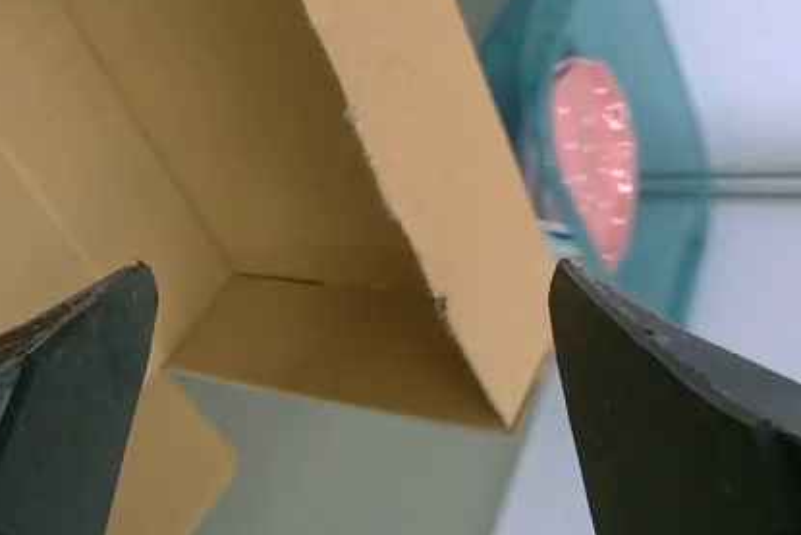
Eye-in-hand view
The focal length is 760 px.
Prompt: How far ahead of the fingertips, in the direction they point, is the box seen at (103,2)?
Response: Around 0.169 meters to go.

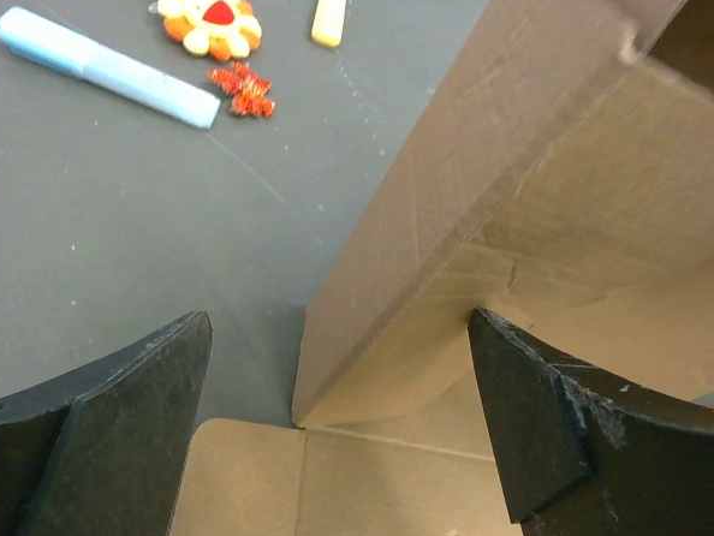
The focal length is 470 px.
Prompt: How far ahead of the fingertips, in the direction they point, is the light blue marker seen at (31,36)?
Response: Around 0.167 meters to go.

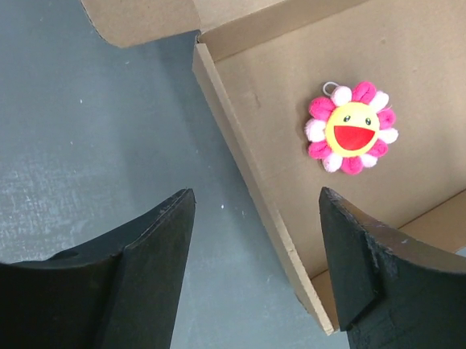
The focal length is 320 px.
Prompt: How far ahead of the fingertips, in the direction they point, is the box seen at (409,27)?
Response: Around 0.160 meters to go.

